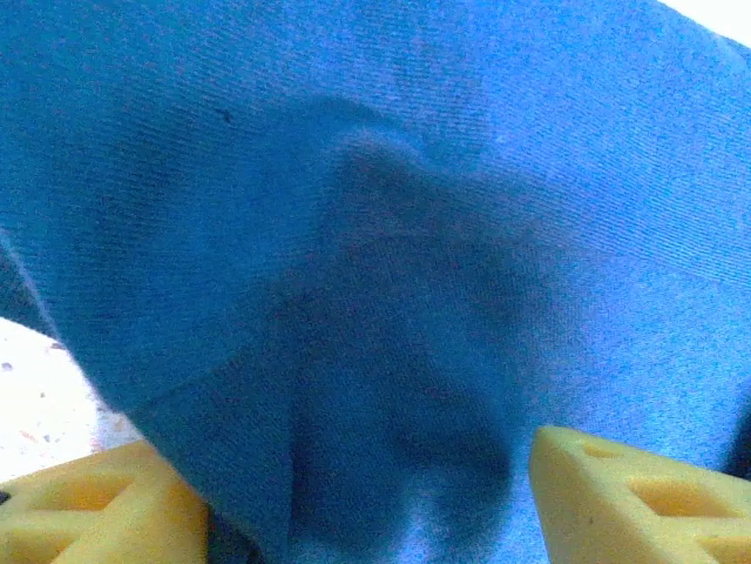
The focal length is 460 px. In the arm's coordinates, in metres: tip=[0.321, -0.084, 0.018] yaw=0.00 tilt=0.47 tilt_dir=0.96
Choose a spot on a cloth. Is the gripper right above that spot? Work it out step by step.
Cloth: pixel (452, 290)
Going straight down, the gripper lands at: (381, 449)
Offset right in the image ~ 0.015 m
Offset up in the image ~ 0.032 m
Image right, in the arm's axes = (cos(yaw), sin(yaw)) = (cos(0.00), sin(0.00)) = (1.000, 0.000)
Image up, in the arm's axes = (-sin(yaw), cos(yaw)) = (0.000, 1.000)
Move = offset right * image right + offset up * image up = 0.015 * (1.000, 0.000) + 0.032 * (0.000, 1.000) = (0.015, 0.032) m
New position = tip + move = (0.321, -0.084) + (0.015, 0.032) = (0.336, -0.052) m
Length of the move = sqrt(0.015**2 + 0.032**2) = 0.035 m
Lined up (within 0.02 m)? 0.035 >= 0.02, so no
